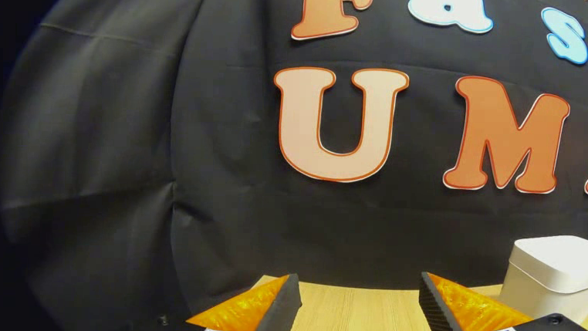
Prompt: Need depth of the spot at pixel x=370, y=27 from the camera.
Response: I'd say 54 cm.

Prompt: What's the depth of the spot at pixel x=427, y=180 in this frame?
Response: Looks like 51 cm.

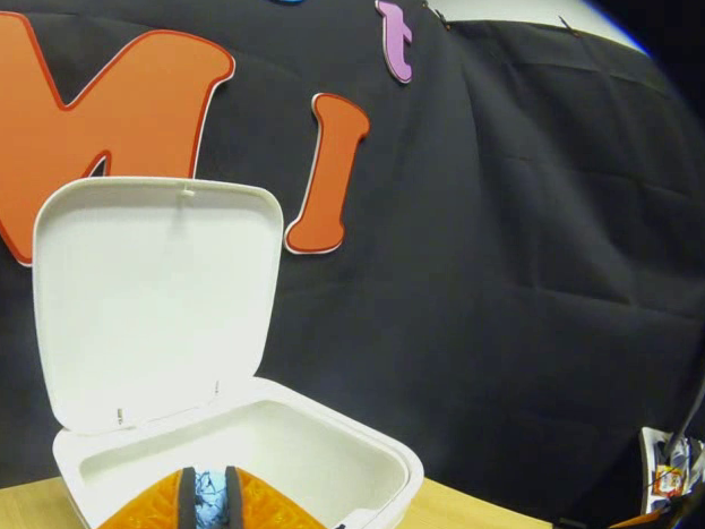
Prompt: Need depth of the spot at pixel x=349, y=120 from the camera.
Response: I'd say 56 cm.

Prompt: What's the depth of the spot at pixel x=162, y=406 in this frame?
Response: Looks like 23 cm.

